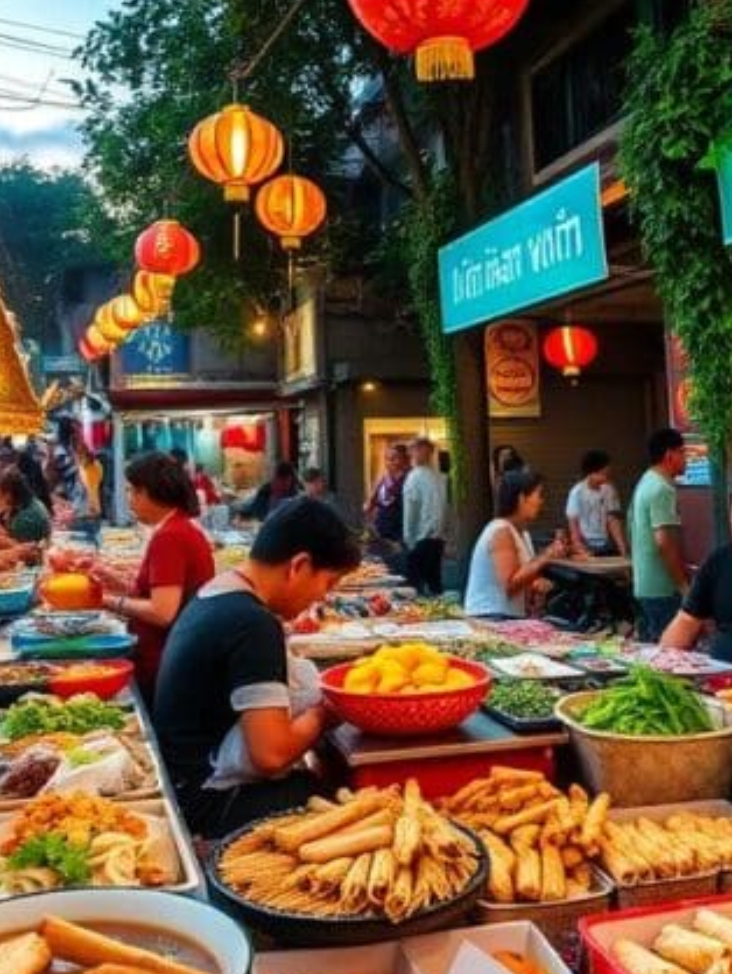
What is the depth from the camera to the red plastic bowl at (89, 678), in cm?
421.5
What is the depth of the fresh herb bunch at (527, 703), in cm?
357.2
